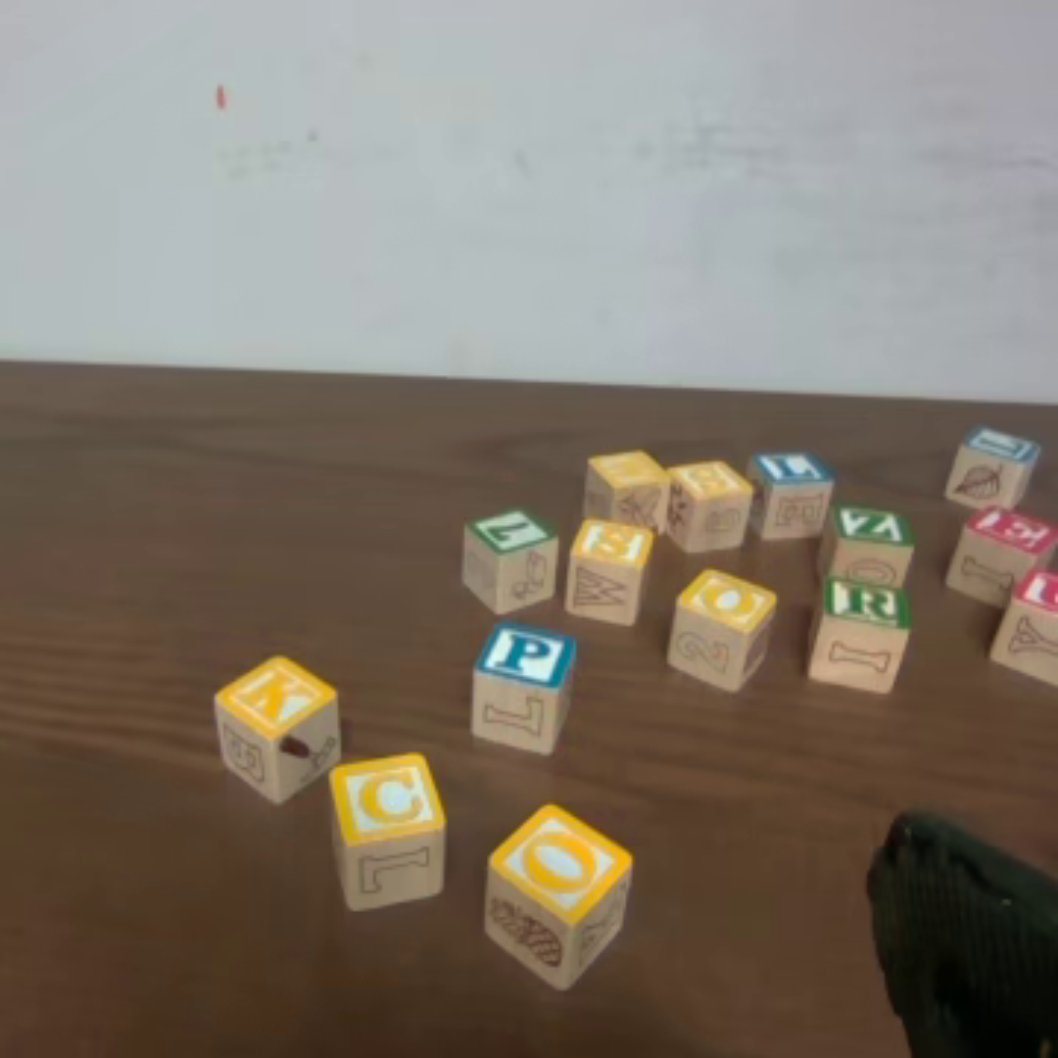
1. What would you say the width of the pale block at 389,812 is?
3 centimeters
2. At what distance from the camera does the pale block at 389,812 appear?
27 centimeters
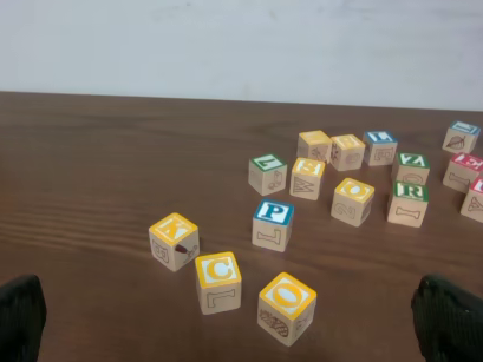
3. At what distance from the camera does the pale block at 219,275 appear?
27 centimeters
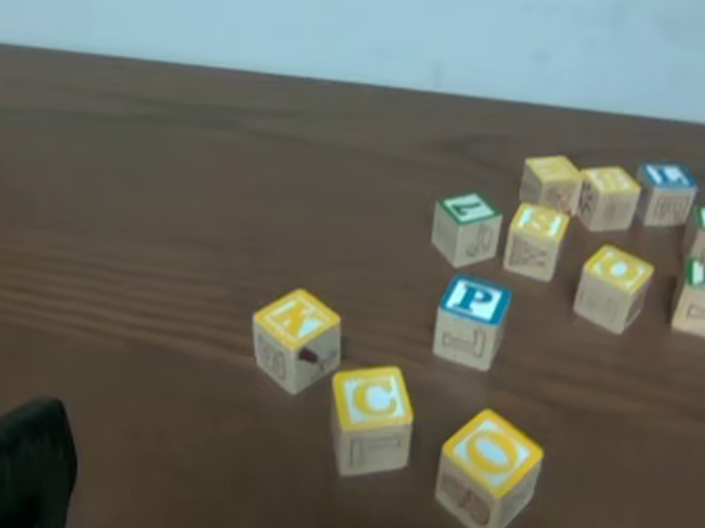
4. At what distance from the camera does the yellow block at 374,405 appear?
28 centimeters
